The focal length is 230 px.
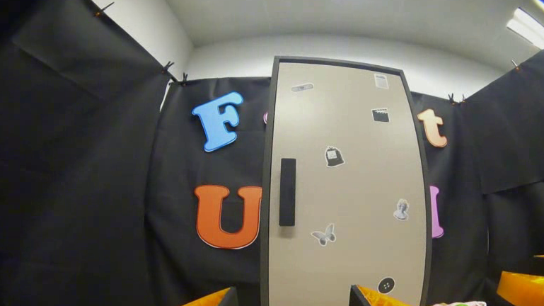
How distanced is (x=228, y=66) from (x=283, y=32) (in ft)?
2.253

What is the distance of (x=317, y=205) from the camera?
0.436m

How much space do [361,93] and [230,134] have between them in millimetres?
675

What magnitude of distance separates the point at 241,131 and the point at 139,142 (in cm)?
50.0

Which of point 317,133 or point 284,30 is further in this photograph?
point 284,30

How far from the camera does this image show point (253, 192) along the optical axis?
888 millimetres

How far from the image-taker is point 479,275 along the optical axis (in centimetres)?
60.3

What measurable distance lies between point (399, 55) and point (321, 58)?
1.510m

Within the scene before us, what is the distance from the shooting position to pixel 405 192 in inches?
16.90

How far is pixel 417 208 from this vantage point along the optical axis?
1.353 ft

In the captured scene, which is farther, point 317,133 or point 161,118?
point 161,118

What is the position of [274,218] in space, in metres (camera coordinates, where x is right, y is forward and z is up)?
(0.003, 0.429, -0.146)

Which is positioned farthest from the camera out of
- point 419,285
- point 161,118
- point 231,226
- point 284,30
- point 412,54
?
point 284,30

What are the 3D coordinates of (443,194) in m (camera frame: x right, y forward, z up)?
(0.806, 0.828, -0.190)

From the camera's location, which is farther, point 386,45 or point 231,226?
point 386,45

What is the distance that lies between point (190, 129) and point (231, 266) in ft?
2.472

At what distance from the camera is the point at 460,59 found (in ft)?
4.993

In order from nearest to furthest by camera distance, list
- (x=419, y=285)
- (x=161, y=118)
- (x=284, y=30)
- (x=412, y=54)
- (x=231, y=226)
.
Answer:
(x=419, y=285)
(x=231, y=226)
(x=161, y=118)
(x=412, y=54)
(x=284, y=30)

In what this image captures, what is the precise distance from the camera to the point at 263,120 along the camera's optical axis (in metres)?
1.083

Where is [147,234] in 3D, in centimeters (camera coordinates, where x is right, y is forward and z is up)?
(-57.6, 85.2, -38.4)

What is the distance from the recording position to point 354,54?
1.633m

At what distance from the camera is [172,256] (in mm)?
808

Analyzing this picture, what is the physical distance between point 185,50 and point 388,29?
1906 millimetres
